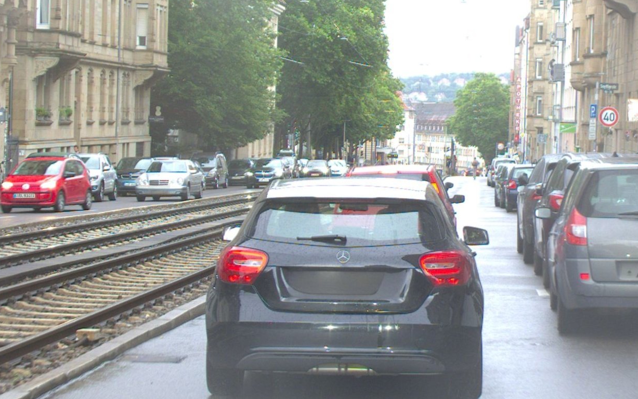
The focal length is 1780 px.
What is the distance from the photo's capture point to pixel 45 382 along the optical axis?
42.3 feet

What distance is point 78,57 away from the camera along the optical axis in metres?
73.1

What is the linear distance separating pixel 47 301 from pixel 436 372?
10178 millimetres

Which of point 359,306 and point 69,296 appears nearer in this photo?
point 359,306

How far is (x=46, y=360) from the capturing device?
1419cm

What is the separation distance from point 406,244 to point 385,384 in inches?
33.3

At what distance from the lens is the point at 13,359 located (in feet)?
44.7

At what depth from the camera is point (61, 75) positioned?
7264 centimetres

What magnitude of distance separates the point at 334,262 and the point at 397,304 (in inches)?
17.7

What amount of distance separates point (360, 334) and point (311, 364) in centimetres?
35

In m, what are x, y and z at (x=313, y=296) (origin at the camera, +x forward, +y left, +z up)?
(10.61, 0.03, -0.58)

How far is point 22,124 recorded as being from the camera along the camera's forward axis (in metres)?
57.6

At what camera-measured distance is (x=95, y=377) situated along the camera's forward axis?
12.4m

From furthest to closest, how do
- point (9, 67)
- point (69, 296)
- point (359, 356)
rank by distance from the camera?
1. point (9, 67)
2. point (69, 296)
3. point (359, 356)

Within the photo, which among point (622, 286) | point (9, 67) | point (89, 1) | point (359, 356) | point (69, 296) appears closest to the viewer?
point (359, 356)

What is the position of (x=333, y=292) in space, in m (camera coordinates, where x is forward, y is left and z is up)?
(10.60, -0.08, -0.55)

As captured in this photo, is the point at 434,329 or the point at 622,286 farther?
the point at 622,286

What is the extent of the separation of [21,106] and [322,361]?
158ft

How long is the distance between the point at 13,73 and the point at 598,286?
5124 cm

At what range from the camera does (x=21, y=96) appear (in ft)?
215

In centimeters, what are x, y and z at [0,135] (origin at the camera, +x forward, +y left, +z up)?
(6505, 1158, 230)

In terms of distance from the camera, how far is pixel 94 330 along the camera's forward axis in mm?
16423

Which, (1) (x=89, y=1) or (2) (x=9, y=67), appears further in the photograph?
(1) (x=89, y=1)
